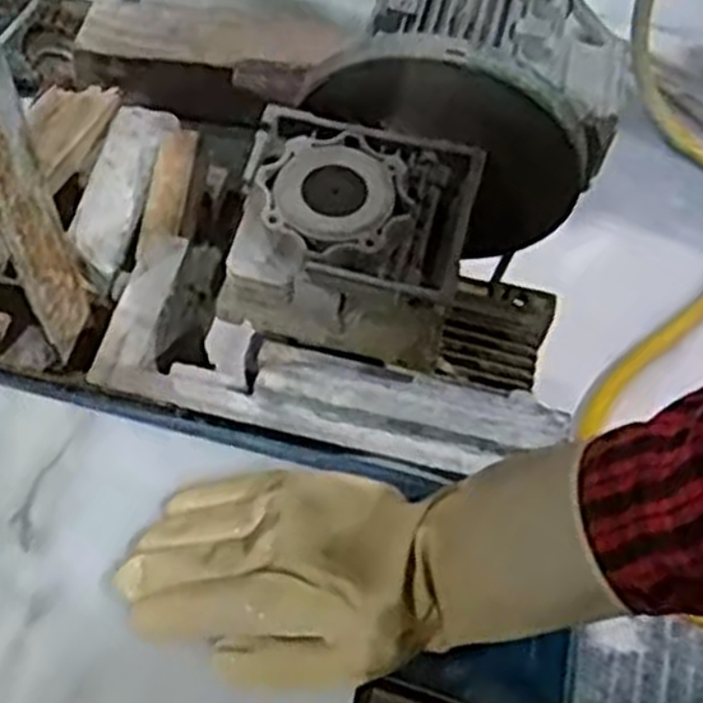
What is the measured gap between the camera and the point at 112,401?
60.9 centimetres

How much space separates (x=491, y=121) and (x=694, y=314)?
1128 mm

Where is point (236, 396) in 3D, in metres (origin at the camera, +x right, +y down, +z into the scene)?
(-0.076, 0.029, 0.656)

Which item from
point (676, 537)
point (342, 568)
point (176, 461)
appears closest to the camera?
point (676, 537)

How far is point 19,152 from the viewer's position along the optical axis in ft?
1.78

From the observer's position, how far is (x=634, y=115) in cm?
164.6

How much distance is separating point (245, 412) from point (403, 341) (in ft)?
0.39

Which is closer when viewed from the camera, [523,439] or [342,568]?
[342,568]

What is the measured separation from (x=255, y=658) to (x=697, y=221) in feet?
4.27

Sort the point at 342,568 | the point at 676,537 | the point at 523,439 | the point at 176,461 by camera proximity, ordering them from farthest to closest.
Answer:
the point at 523,439
the point at 176,461
the point at 342,568
the point at 676,537

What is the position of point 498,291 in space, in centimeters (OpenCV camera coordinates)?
(10.4, -4.4, 72.7)

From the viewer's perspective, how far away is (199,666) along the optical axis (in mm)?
526

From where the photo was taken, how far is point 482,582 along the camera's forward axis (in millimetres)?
501

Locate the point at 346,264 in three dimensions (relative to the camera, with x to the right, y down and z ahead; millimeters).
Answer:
(-4, -51, 583)

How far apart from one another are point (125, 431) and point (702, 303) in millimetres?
1263

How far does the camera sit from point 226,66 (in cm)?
100.6

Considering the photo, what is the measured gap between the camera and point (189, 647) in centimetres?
52.7

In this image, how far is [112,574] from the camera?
54.4 cm

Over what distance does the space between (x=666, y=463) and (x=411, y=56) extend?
11.73 inches

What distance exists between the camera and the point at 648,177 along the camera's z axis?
1620 mm

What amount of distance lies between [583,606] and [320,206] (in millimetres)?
265

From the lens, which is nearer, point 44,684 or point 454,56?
point 44,684

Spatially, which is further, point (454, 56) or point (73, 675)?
point (454, 56)
